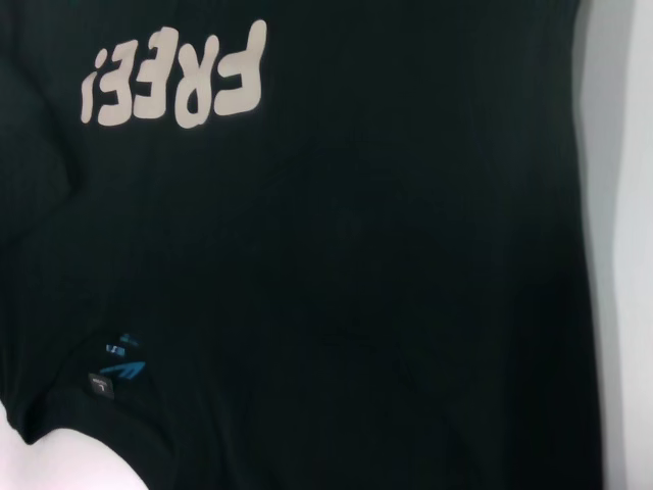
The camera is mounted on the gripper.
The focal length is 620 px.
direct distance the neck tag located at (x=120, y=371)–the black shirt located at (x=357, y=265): 170 mm
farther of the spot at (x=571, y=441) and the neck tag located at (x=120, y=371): the neck tag located at (x=120, y=371)
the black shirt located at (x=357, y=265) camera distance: 255 mm
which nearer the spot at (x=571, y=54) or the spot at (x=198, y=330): the spot at (x=571, y=54)
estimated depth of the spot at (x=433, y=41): 247 mm
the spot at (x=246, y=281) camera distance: 296 mm
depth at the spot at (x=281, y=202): 288 mm
